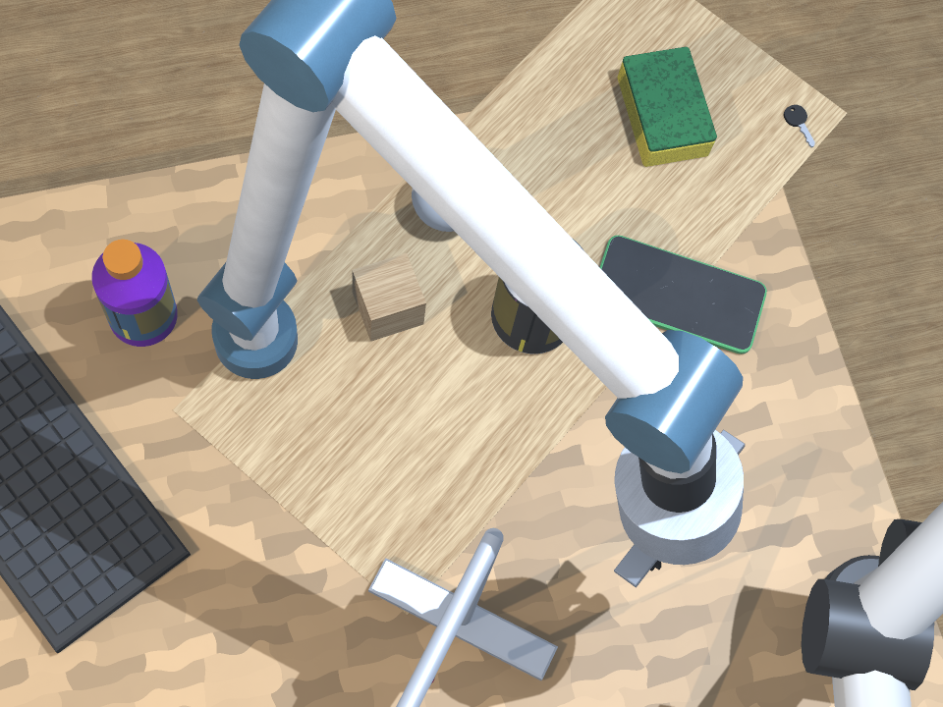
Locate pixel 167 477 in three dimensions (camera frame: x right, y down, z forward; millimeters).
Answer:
(-257, 105, 1241)

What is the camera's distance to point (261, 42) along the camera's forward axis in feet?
2.373

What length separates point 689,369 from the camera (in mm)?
805

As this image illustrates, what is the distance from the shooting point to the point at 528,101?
1393mm

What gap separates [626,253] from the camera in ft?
4.382

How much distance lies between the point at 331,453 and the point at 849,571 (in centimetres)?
44.6

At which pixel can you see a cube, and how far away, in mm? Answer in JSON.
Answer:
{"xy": [388, 297], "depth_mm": 1258}

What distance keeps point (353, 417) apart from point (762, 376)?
368 mm

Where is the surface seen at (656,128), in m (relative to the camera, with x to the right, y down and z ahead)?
(0.171, -0.208, 1.352)

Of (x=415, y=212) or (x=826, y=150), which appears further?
(x=826, y=150)

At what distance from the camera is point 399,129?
29.32 inches

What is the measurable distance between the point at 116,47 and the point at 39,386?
4.114ft

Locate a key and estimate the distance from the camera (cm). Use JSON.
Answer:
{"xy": [799, 121], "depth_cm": 140.3}

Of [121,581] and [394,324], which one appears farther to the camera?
[394,324]

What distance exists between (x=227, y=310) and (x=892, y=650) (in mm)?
553

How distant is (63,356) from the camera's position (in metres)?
1.271

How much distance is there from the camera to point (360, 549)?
1.230 meters

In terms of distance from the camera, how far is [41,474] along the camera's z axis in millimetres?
1216

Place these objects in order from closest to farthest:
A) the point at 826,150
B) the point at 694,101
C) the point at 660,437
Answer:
1. the point at 660,437
2. the point at 694,101
3. the point at 826,150
